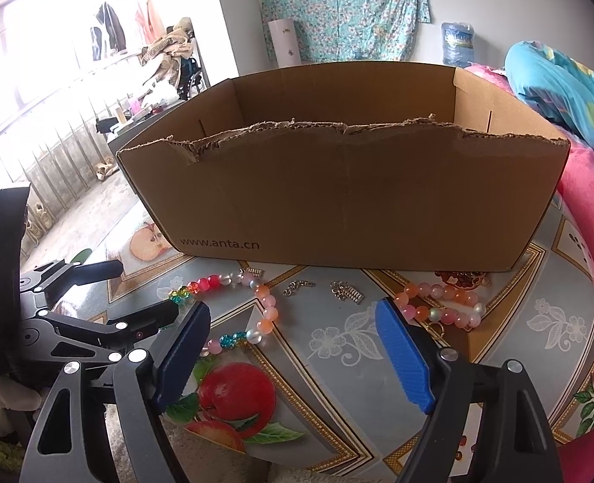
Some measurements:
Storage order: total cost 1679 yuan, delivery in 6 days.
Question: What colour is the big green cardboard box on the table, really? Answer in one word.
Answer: Brown

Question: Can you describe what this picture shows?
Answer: Robot gripper fingers reach toward beaded bracelets and small metal pieces lying on a patterned tablecloth in front of an open cardboard box, with a bright room behind.

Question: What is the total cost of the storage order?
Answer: The total cost is 1679 yuan.

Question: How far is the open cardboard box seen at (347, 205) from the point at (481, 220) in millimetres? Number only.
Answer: 81

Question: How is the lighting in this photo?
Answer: Daylight brightens the scene, and the upper left is overexposed.

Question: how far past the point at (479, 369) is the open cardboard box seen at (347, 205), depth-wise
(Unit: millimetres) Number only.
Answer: 71

